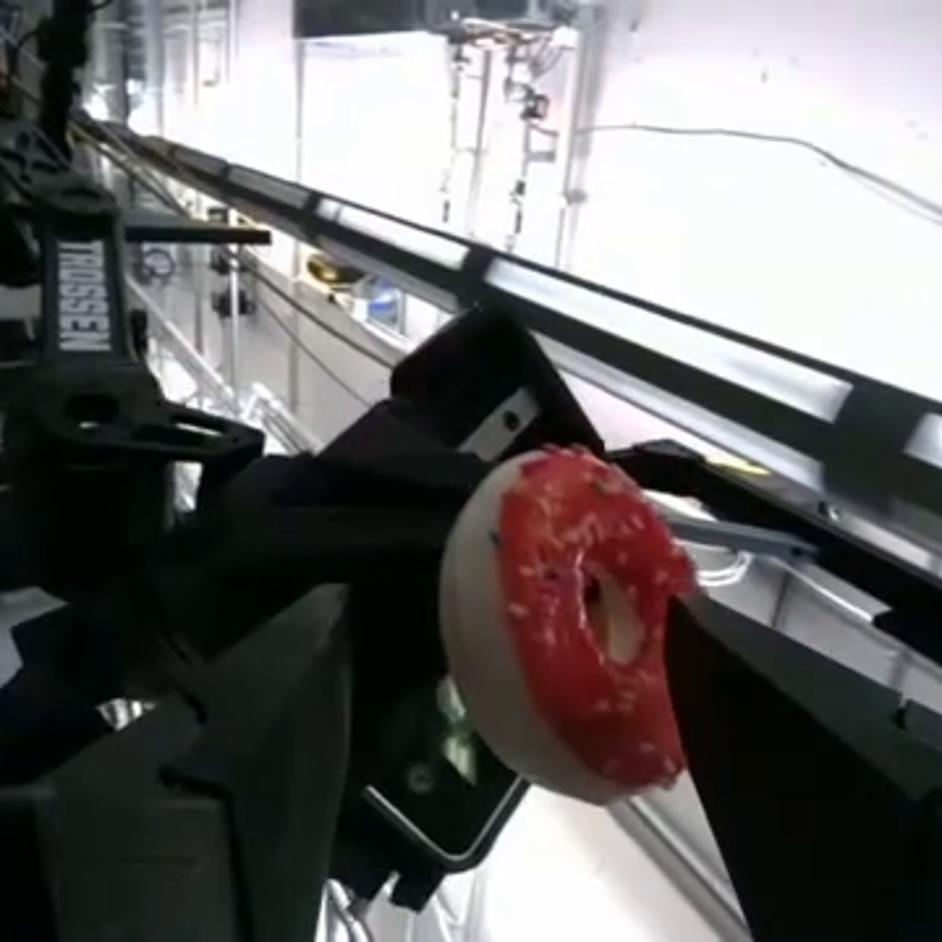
Depth-wise, along the approach, the red donut at (x=569, y=566) lies in front of the fingers by 0.9 cm.
On the wrist cam picture, the red donut at (x=569, y=566) is away from where the fingers aim, vertically, by 0.5 cm up.
The sideways correction needed to align the end effector with the red donut at (x=569, y=566) is 0.7 cm right.
